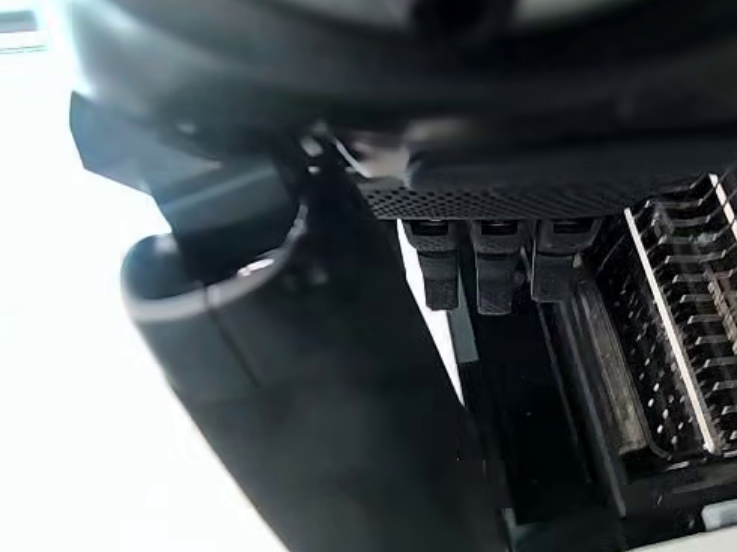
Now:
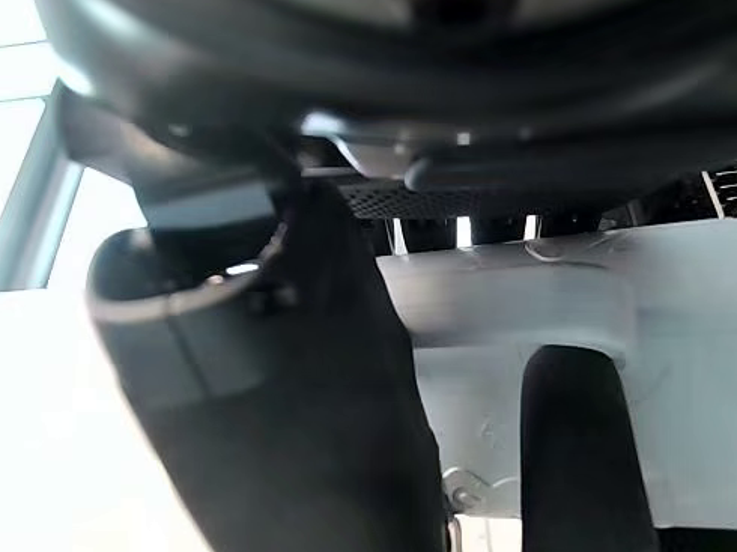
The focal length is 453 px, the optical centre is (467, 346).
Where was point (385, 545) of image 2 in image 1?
on the gripper
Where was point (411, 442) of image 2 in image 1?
on the gripper
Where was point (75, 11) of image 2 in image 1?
on the gripper
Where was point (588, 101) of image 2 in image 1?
on the gripper
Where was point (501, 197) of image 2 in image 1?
on the gripper
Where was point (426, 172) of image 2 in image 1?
on the gripper
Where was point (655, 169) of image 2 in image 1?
on the gripper
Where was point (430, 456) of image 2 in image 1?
on the gripper
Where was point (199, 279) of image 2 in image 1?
on the gripper
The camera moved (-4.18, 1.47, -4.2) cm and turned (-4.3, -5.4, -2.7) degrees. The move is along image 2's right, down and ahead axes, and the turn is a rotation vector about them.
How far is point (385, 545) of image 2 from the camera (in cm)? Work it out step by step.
Same point in image 1: it moves with the camera, so can't triangulate
Depth by eye ≈ 6.5 cm
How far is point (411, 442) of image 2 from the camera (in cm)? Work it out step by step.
Same point in image 1: it moves with the camera, so can't triangulate
Depth by eye ≈ 6.5 cm
